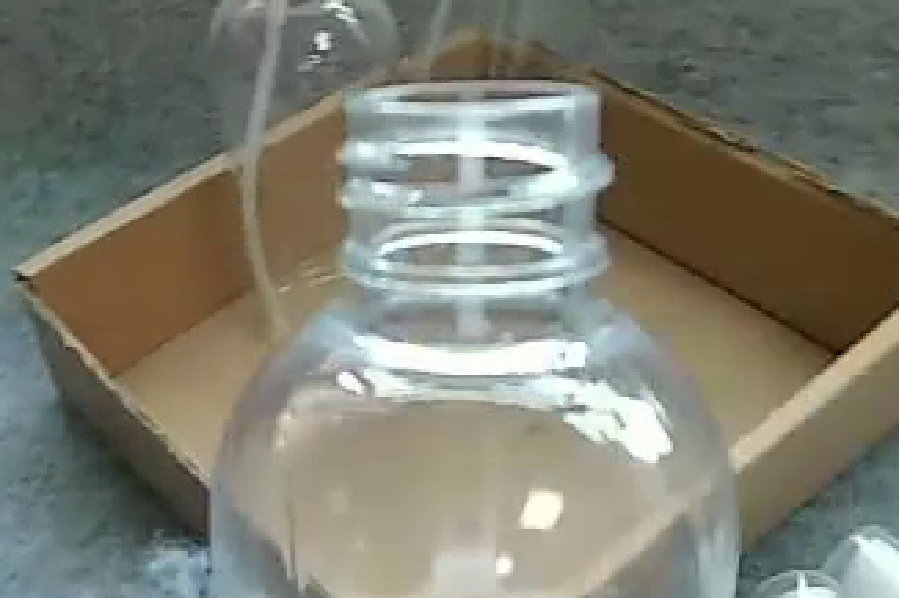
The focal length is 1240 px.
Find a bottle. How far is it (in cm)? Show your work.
Pixel: (304, 28)
Edge pixels: (210, 70), (379, 70)
Size in the image = 379 - 210 = 169 px
Physical size ~ 3.6 cm
Distance from the camera = focal length * physical size / size in the image = 1240 * 3.6 / 169 = 26.4 cm
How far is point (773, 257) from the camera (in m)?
0.301
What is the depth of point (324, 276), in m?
0.325
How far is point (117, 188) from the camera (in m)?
0.378
